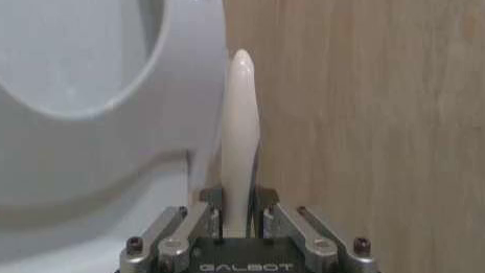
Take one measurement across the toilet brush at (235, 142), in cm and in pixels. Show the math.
Physical size ≈ 2.1 cm
Opposite edges: (220, 142), (259, 144)
Apparent size = √((259 - 220)² + (144 - 142)²) = 39 px
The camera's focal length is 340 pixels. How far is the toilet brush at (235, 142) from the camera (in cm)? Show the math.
Depth = focal length · physical size / apparent size = 340 · 2.1 / 39 = 18.3 cm
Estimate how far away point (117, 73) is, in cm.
38.6
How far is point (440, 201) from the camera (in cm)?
53.5
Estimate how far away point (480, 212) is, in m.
0.499
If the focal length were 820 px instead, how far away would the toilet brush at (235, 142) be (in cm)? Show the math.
Depth = focal length · physical size / apparent size = 820 · 2.1 / 39 = 44.2 cm
